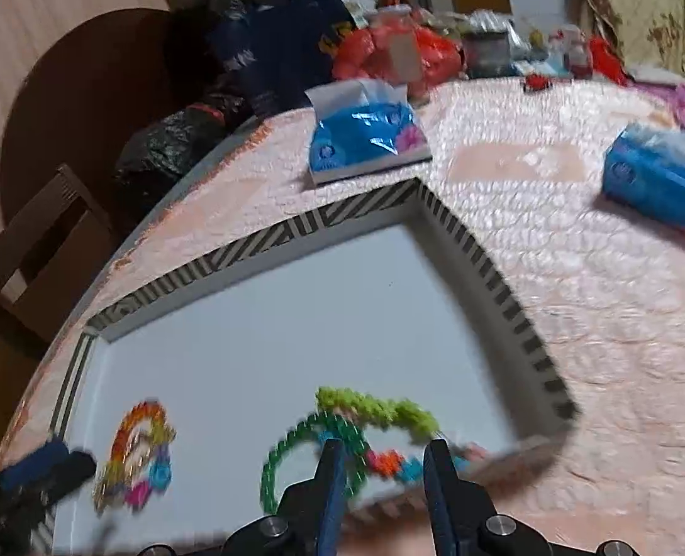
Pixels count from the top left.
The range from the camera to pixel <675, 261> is 20.6cm.
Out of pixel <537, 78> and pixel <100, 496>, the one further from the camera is pixel <537, 78>.
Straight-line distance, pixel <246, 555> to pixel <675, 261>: 30.8cm.
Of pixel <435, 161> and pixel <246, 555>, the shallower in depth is pixel <246, 555>.
